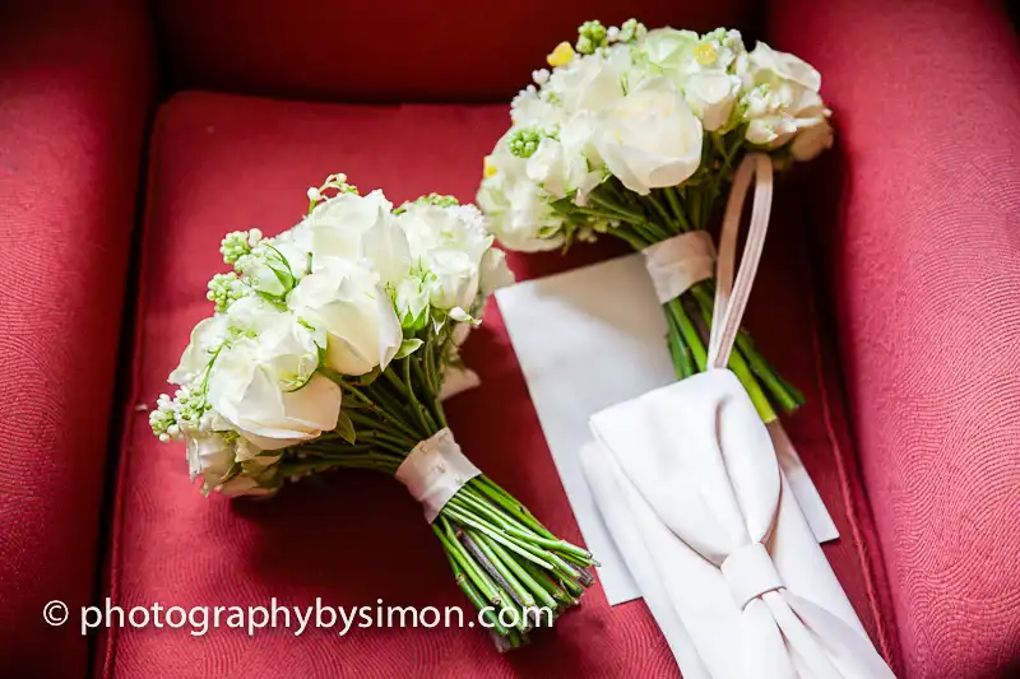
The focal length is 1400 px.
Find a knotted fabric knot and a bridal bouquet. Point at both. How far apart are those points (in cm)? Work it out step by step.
Knotted fabric knot: pixel (750, 573), depth ≈ 79.4 cm
Bridal bouquet: pixel (365, 385), depth ≈ 79.0 cm
Offset in the image plane ≈ 24.3 cm
Depth offset = 79.4 − 79.0 = 0.4 cm
Straight-line distance = √(offset in the image plane² + depth offset²) = √(24.3² + 0.4²) = 24.3 cm
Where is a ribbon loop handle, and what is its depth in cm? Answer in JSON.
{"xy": [728, 252], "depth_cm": 90.3}
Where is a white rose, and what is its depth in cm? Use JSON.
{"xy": [274, 386], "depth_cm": 72.6}
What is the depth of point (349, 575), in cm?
84.9
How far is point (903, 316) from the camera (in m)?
0.837
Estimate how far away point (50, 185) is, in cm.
86.9
